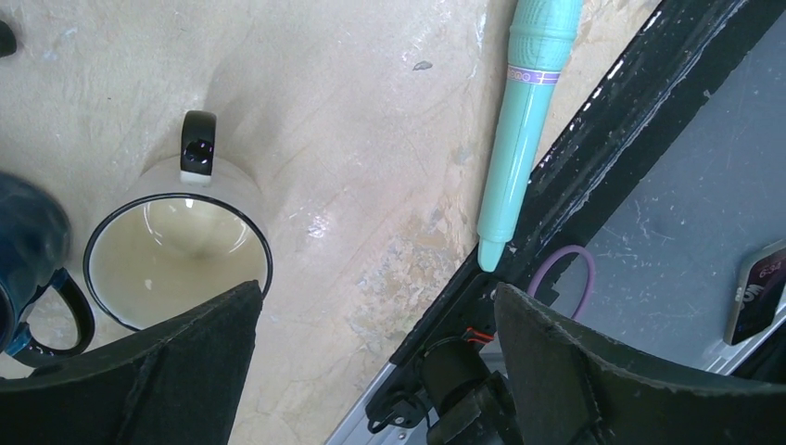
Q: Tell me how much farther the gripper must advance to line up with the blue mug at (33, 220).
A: 7.1 centimeters
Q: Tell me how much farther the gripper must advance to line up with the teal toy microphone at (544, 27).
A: 18.9 centimeters
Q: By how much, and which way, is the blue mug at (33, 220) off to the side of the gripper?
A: left by 19.8 centimeters
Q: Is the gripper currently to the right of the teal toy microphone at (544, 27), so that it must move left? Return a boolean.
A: false
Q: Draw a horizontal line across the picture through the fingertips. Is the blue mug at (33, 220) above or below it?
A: above
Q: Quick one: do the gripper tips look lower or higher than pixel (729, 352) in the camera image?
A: higher
